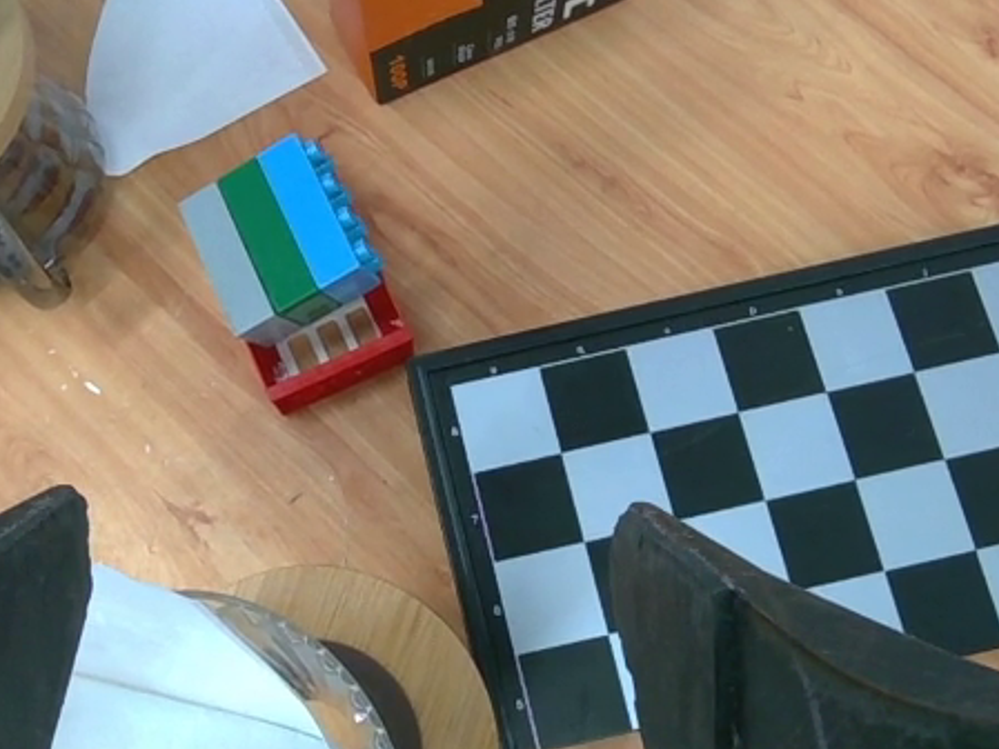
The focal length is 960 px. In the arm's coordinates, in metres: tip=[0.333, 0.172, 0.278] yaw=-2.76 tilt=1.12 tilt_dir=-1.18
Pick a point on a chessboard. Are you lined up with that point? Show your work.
Chessboard: pixel (948, 416)
Spot straight below the gripper: (380, 566)
Gap right in the picture ≈ 0.218 m
Gap up in the picture ≈ 0.061 m
Picture right, in the arm's axes = (cos(yaw), sin(yaw)) = (cos(-2.76), sin(-2.76)) = (-0.928, -0.372)
Picture up, in the arm's axes = (-sin(yaw), cos(yaw)) = (0.372, -0.928)
Move = gap right × picture right + gap up × picture up = 0.218 × (-0.928, -0.372) + 0.061 × (0.372, -0.928) = (-0.180, -0.138) m
Goal = tip + move = (0.333, 0.172) + (-0.180, -0.138) = (0.153, 0.034) m
Distance to move = √((-0.180)² + (-0.138)²) = 0.227 m
Lined up (within 0.02 m)? 0.227 ≥ 0.02, so no
